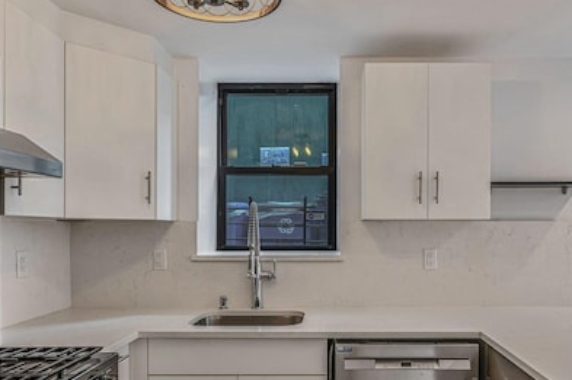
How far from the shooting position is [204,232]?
304 centimetres

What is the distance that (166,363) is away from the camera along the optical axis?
2.14 m

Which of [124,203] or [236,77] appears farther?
[236,77]

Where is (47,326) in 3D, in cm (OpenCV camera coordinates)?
(-106, 61, 229)

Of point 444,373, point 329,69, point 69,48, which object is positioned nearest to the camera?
point 444,373

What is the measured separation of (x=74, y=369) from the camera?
157 centimetres

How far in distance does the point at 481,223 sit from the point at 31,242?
7.56ft

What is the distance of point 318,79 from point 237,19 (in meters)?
1.58

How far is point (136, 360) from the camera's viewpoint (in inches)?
84.4

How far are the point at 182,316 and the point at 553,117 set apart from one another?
229 centimetres

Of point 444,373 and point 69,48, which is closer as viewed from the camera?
point 444,373

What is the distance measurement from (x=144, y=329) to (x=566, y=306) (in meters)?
2.20

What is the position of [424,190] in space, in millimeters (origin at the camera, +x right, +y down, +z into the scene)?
(696, 1, 2484)

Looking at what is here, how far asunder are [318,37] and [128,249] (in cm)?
153

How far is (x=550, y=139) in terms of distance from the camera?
9.08 ft

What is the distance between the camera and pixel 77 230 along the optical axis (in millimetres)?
2876

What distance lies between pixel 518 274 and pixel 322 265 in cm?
110

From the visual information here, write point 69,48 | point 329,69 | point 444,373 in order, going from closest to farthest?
point 444,373 → point 69,48 → point 329,69

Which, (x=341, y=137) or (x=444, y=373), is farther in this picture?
(x=341, y=137)

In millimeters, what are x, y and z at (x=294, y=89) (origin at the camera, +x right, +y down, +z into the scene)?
(63, -633, 3278)

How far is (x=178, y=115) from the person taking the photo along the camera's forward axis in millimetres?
2912

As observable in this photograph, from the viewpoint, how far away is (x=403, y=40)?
259cm

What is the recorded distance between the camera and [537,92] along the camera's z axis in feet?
9.17
